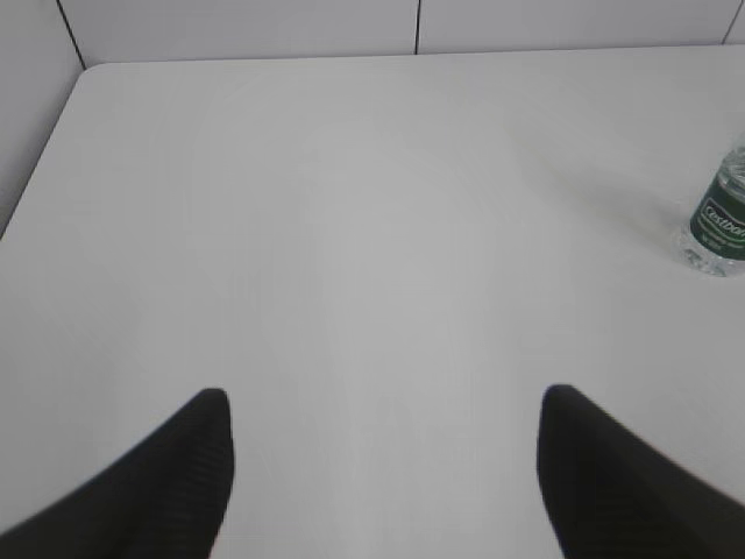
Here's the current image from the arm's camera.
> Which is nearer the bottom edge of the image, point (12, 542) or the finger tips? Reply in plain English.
Point (12, 542) is nearer the bottom of the image than the finger tips.
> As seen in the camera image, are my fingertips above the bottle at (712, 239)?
No.
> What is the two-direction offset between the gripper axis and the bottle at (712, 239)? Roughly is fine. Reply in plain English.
The sideways and vertical offset from the gripper's axis to the bottle at (712, 239) is 256 mm to the right and 68 mm down.
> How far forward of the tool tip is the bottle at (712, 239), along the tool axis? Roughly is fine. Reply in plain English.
The remaining forward travel before the fingers are even with the bottle at (712, 239) is 322 mm.
